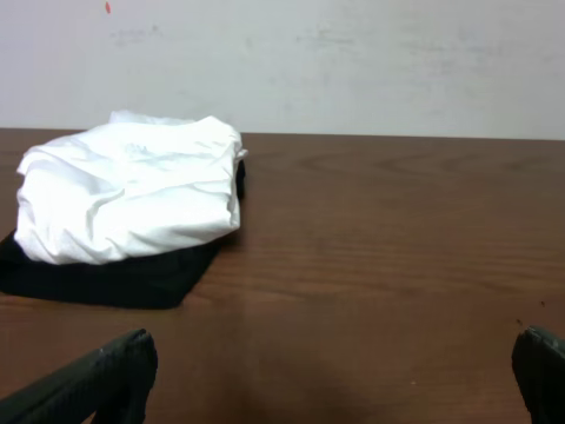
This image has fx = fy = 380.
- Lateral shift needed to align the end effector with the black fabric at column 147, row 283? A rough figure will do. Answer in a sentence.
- For the fingers to line up with the black fabric at column 147, row 283, the hand should shift 15 centimetres left.
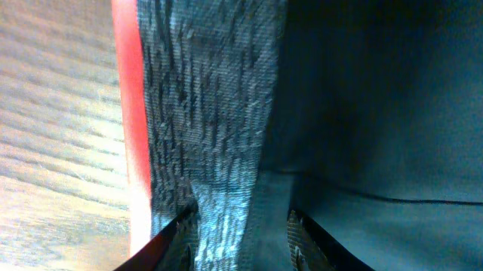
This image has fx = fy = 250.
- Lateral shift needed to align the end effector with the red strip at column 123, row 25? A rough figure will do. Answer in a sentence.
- For the fingers to line up with the red strip at column 123, row 25, the hand should shift 3 centimetres left.
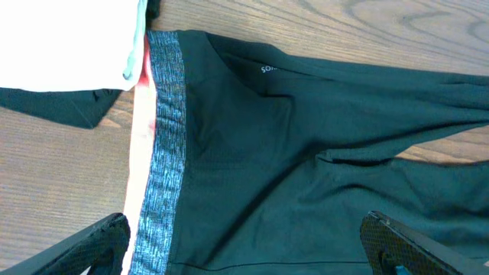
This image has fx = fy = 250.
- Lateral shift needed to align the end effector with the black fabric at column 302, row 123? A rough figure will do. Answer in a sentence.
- For the fingers to line up with the black fabric at column 302, row 123, the hand should shift 8 centimetres right.
